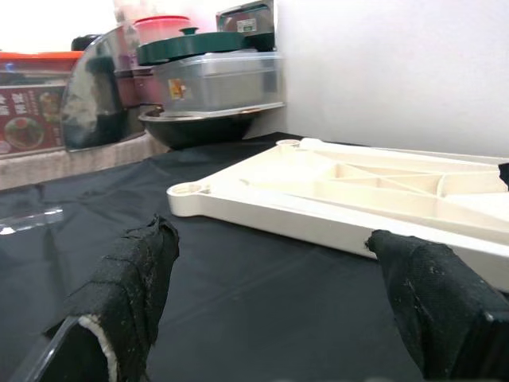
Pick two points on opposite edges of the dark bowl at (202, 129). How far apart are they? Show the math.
Real span ≈ 28.2 cm
Endpoints: (145, 128), (246, 131)
Span in the image = √((246 - 145)² + (131 - 128)²) = 101 px
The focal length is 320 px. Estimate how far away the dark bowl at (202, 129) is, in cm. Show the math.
Distance from the camera = focal length × real span / span in the image = 320 × 28.2 / 101 = 89.3 cm
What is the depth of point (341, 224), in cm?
35.7
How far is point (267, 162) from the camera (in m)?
0.64
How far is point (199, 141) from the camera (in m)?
0.87
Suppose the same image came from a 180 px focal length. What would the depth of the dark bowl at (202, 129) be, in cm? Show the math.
Distance from the camera = focal length × real span / span in the image = 180 × 28.2 / 101 = 50.3 cm
